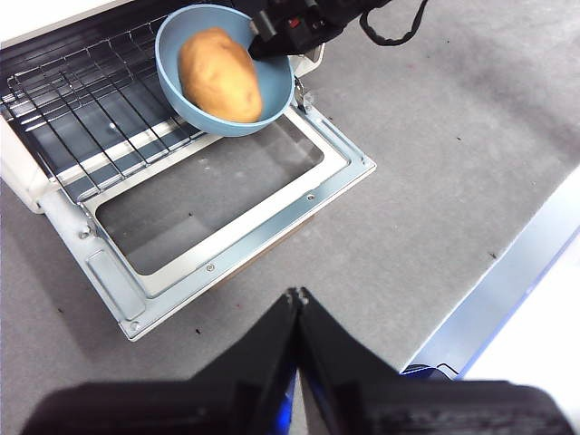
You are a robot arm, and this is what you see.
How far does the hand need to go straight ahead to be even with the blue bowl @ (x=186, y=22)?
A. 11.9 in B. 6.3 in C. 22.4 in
A
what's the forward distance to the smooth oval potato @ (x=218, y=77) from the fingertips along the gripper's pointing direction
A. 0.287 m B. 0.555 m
A
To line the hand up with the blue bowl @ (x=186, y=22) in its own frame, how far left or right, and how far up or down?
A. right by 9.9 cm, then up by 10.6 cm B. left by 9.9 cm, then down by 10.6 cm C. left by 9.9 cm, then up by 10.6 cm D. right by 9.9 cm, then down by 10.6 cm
C
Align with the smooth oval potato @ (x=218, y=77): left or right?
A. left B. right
A
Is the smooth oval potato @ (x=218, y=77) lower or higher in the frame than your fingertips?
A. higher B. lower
A
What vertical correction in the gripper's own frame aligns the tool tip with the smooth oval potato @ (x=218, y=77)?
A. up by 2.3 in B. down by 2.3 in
A
